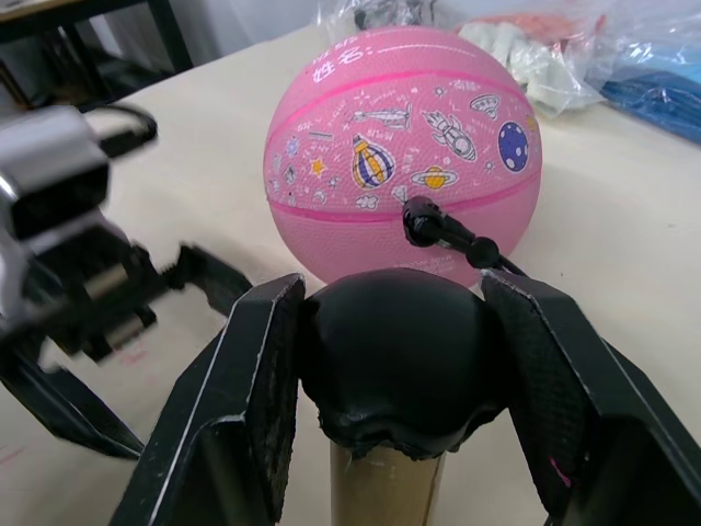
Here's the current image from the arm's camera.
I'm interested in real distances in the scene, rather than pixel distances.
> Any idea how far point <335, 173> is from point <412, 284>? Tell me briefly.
About 151 millimeters apart.
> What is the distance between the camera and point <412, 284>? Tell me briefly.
Roughly 89 millimeters from the viewpoint.
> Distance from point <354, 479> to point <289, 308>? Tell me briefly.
39 millimeters
